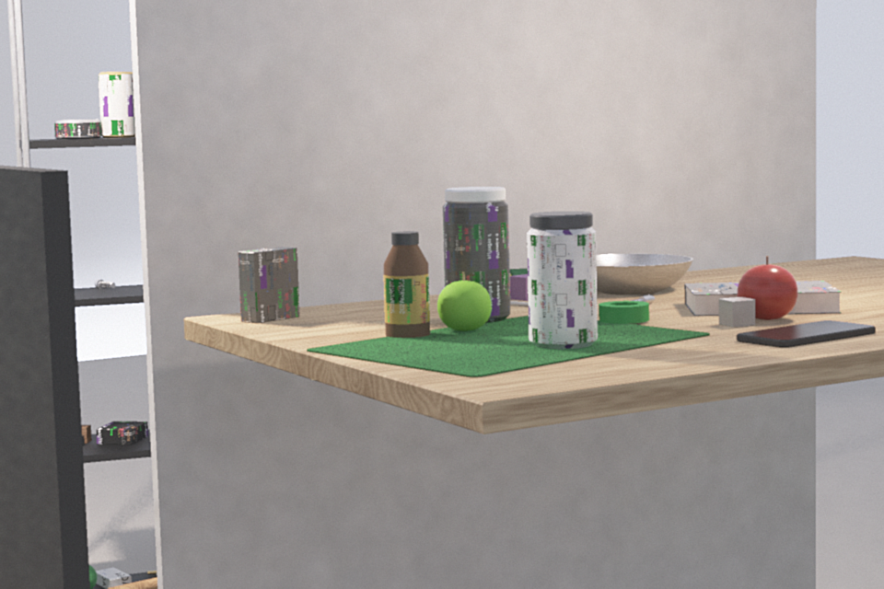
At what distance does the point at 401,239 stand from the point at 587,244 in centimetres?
22.3

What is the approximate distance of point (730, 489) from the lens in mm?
2569

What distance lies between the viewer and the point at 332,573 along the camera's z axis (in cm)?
222.7

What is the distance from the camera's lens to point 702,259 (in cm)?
249.9

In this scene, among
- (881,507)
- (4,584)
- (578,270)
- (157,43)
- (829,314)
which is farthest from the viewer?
(881,507)

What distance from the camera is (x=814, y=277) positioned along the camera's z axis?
7.349 feet

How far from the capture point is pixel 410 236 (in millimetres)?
1744

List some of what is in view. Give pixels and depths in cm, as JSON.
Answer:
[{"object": "jar", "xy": [562, 280], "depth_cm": 162.5}]

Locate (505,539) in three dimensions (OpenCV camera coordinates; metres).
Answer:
(0.093, 0.360, 2.364)

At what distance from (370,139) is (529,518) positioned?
617mm

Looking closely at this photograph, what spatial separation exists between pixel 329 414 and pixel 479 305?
0.507m

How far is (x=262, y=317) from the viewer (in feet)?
6.287

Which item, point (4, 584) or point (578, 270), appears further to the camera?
point (578, 270)

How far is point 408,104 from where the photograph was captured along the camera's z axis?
7.283ft

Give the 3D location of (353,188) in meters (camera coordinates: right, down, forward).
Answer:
(-0.121, -0.145, 2.189)

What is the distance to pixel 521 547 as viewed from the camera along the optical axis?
2379 mm

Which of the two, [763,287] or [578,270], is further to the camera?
[763,287]

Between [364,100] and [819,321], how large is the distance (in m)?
0.738
